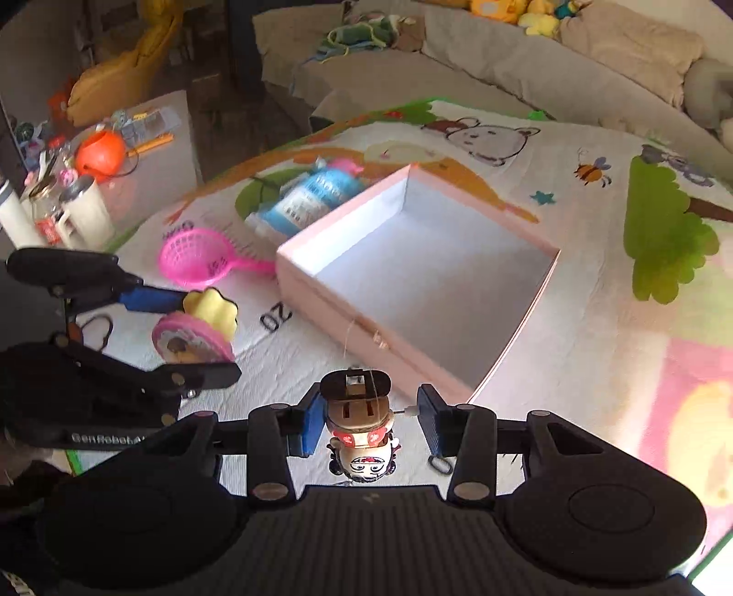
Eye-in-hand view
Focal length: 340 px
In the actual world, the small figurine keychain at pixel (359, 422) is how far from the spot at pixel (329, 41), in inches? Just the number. 64.0
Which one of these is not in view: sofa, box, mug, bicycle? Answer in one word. Bicycle
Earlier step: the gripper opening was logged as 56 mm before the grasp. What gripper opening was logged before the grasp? The gripper opening was logged as 56 mm.
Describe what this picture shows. A black gripper holds a small figurine upside down over a surface covered in cartoon-printed fabric, with another gripper holding a round pink item on the left and a sofa in the background.
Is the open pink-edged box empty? Yes, nothing is inside the open box.
